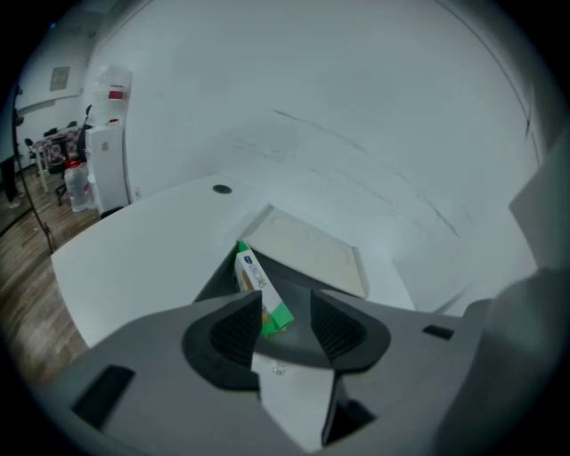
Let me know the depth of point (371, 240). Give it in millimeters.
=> Approx. 498 mm
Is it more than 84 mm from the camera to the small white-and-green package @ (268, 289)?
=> Yep
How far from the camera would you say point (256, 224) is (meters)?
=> Approx. 0.229 m
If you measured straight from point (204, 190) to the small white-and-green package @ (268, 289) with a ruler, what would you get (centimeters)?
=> Approx. 37.4 cm
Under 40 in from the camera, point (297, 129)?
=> Yep
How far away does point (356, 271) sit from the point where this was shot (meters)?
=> Approx. 0.235 m
